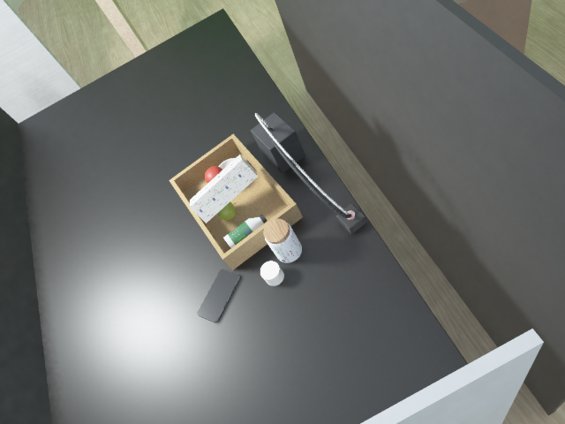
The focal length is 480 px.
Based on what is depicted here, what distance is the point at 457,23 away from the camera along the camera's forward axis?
84.5 cm

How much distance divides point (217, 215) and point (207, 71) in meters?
0.70

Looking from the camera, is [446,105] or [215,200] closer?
[446,105]

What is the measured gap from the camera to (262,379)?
1222 mm

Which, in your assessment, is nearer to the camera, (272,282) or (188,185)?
(272,282)

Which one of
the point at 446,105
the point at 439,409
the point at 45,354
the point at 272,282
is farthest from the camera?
the point at 45,354

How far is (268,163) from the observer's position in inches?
62.38

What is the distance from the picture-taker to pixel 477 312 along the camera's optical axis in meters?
1.74

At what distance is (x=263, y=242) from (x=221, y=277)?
0.16 m

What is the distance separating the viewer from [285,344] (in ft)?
4.11

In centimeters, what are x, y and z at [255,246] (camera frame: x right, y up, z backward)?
(-7.8, -10.1, -140.2)

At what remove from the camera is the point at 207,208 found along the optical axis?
1.41 m

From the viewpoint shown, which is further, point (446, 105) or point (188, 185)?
point (188, 185)

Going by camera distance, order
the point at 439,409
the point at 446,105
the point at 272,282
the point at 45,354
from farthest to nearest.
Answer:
the point at 45,354
the point at 272,282
the point at 446,105
the point at 439,409

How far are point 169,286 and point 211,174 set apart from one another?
1.195 ft

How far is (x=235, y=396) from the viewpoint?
122.1cm

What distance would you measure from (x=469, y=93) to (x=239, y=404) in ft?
2.93

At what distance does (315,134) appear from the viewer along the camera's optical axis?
8.177ft

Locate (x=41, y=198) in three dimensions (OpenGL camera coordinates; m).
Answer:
(-0.911, 0.052, -1.829)

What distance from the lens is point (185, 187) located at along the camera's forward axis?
161.7cm

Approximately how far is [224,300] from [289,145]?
1.652 feet

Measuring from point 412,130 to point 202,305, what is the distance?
30.48 inches

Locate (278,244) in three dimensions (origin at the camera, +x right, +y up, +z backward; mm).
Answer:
(-11, -85, -1280)
